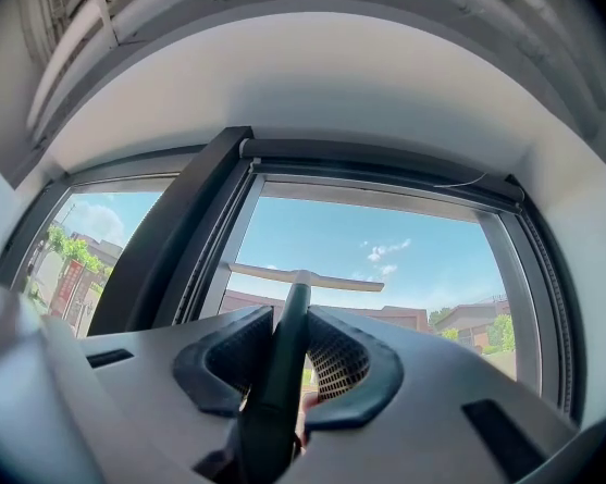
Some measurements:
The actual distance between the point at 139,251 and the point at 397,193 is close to 48.9 cm.
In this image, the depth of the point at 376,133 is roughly 33.9 cm.
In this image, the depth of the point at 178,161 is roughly 39.8 cm.
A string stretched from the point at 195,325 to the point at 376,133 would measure 47.3 cm.
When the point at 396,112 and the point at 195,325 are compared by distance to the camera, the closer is the point at 195,325.
